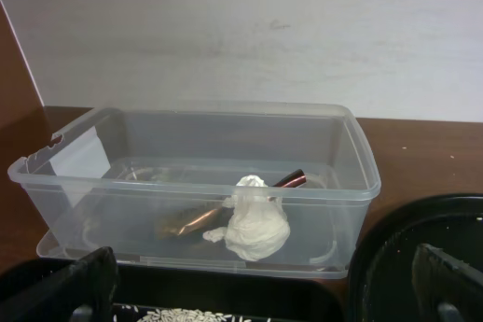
Question: is the white tissue at (255, 234) on the gripper's right side
Answer yes or no.
Answer: No

Question: Along the approach axis, how far is the white tissue at (255, 234) ahead of the jaws in centimeters? Tell me briefly.
Answer: Roughly 14.5 cm.

